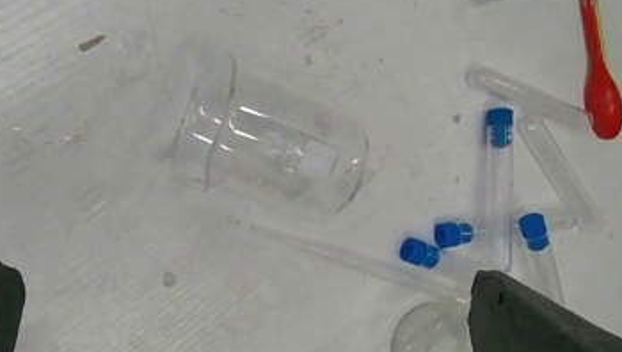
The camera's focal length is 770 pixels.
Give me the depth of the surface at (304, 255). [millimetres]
372 mm.
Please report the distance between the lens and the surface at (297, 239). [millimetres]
370 mm.
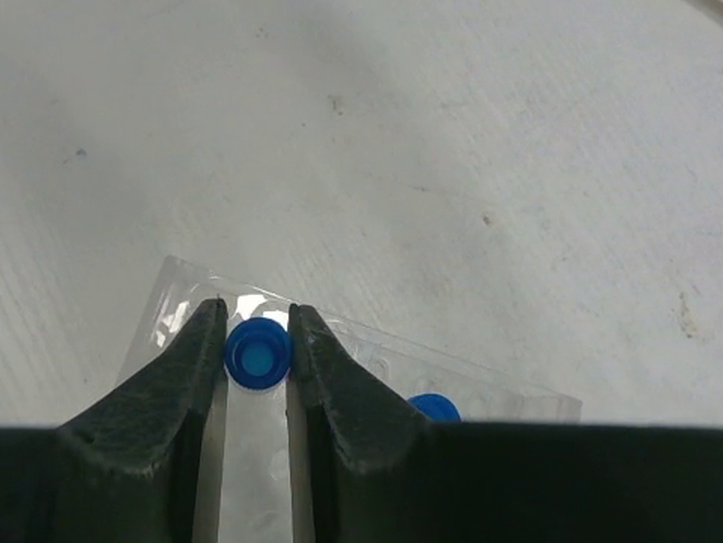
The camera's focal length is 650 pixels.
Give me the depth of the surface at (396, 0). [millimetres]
264 mm.
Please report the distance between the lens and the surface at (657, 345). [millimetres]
254 mm.
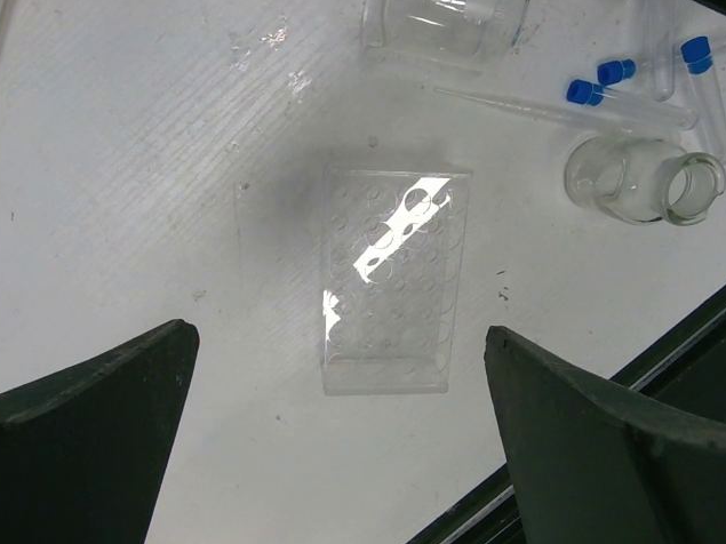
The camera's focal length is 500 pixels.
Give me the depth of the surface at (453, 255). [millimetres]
311 mm.
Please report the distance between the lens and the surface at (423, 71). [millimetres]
278 mm.
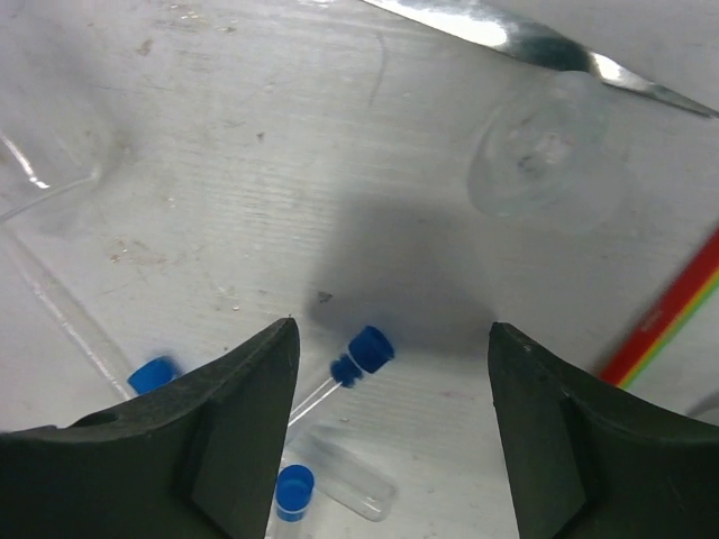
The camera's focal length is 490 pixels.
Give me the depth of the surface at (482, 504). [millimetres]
180 mm.
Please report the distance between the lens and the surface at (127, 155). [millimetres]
152 mm.
